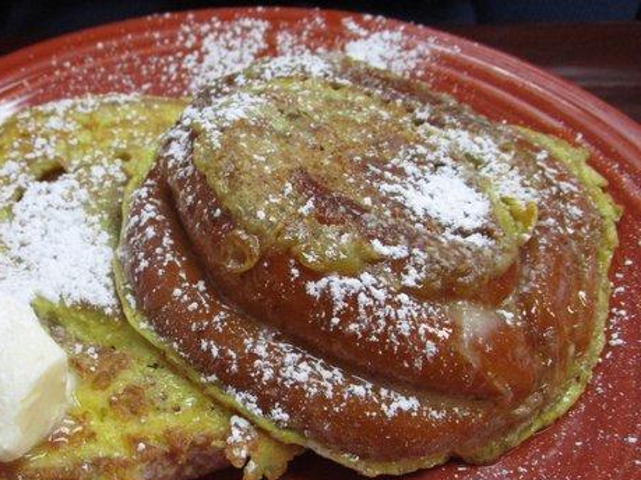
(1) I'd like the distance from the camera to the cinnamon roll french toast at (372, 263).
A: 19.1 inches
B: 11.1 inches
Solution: B
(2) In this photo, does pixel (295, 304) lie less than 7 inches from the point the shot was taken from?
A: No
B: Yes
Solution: A
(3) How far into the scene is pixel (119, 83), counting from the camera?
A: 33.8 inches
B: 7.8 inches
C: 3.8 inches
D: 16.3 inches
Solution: D
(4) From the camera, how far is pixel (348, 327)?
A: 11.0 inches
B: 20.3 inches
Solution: A
